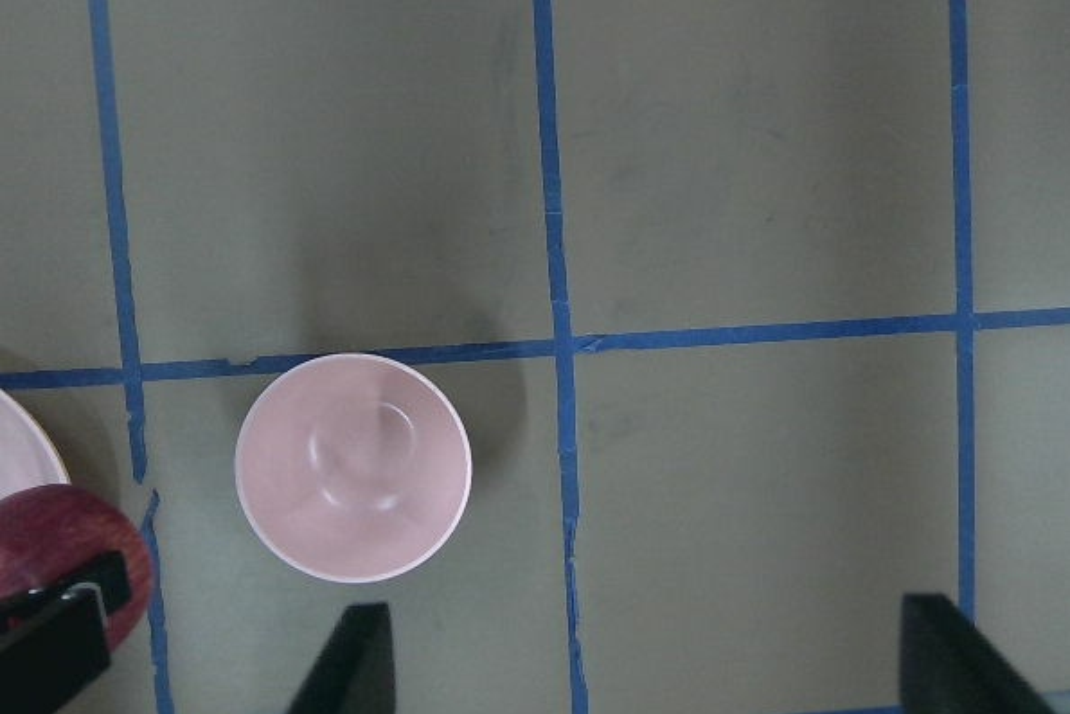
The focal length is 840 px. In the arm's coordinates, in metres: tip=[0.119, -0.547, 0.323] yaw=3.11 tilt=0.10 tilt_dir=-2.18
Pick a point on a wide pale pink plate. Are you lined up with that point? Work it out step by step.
Wide pale pink plate: pixel (29, 459)
Where the gripper would land: (575, 404)
Error right in the picture ~ -0.307 m
Error up in the picture ~ -0.023 m
Picture right, in the arm's axes = (cos(yaw), sin(yaw)) = (cos(3.11), sin(3.11)) = (-1.000, 0.032)
Picture up, in the arm's axes = (-sin(yaw), cos(yaw)) = (-0.032, -1.000)
Move = error right * picture right + error up * picture up = -0.307 * (-1.000, 0.032) + (-0.023) * (-0.032, -1.000) = (0.308, 0.013) m
New position = tip + move = (0.119, -0.547) + (0.308, 0.013) = (0.427, -0.534) m
Length of the move = sqrt(0.308**2 + 0.013**2) = 0.308 m
Lined up (within 0.02 m)? 0.308 >= 0.02, so no
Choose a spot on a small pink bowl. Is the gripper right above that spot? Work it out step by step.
Small pink bowl: pixel (353, 450)
Where the gripper would land: (575, 404)
Error right in the picture ~ -0.129 m
Error up in the picture ~ -0.024 m
Picture right, in the arm's axes = (cos(yaw), sin(yaw)) = (cos(3.11), sin(3.11)) = (-1.000, 0.032)
Picture up, in the arm's axes = (-sin(yaw), cos(yaw)) = (-0.032, -1.000)
Move = error right * picture right + error up * picture up = -0.129 * (-1.000, 0.032) + (-0.024) * (-0.032, -1.000) = (0.130, 0.020) m
New position = tip + move = (0.119, -0.547) + (0.130, 0.020) = (0.249, -0.527) m
Length of the move = sqrt(0.130**2 + 0.020**2) = 0.132 m
Lined up (within 0.02 m)? 0.132 >= 0.02, so no
